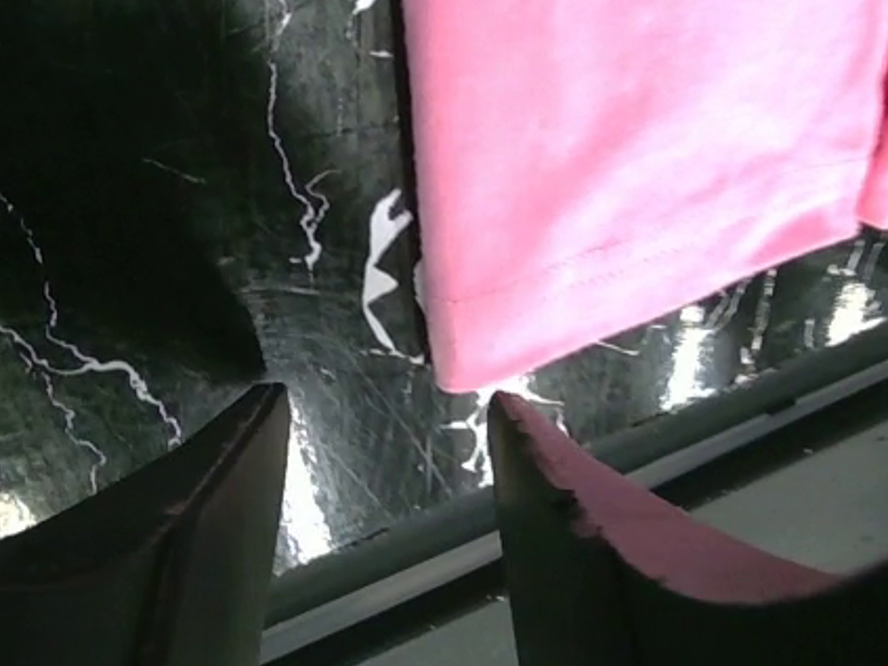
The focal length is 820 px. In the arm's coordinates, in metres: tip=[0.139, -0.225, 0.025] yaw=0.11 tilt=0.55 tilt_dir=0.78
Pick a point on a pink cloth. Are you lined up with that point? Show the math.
Pink cloth: pixel (658, 1)
Going straight down, the gripper lands at: (351, 363)
Gap right in the picture ~ 0.057 m
Gap up in the picture ~ 0.066 m
Picture right, in the arm's axes = (cos(yaw), sin(yaw)) = (cos(0.11), sin(0.11)) = (0.994, 0.110)
Picture up, in the arm's axes = (-sin(yaw), cos(yaw)) = (-0.110, 0.994)
Move = gap right * picture right + gap up * picture up = 0.057 * (0.994, 0.110) + 0.066 * (-0.110, 0.994) = (0.049, 0.072) m
Target = tip + move = (0.139, -0.225) + (0.049, 0.072) = (0.188, -0.153) m
Distance to move = sqrt(0.049**2 + 0.072**2) = 0.087 m
Lined up (within 0.02 m)? 0.087 >= 0.02, so no
